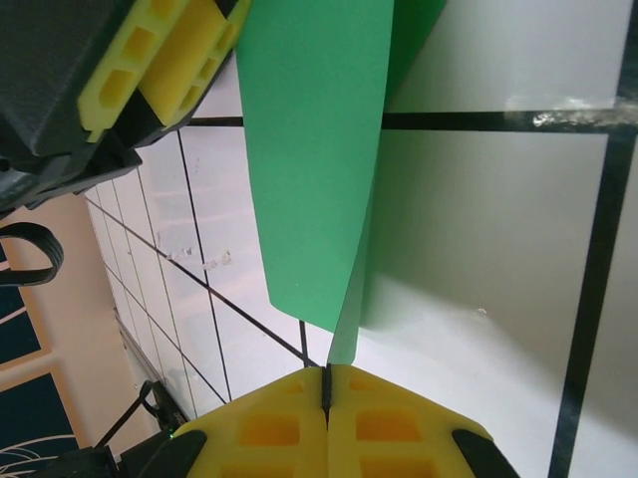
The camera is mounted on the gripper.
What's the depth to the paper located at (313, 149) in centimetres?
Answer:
12.4
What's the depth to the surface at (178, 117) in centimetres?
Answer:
14.0
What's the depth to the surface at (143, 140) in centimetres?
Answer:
13.6
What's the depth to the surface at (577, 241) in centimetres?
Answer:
7.4
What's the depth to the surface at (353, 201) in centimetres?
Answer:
11.7
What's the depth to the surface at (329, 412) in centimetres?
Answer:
6.8
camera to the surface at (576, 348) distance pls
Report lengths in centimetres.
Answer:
8.0
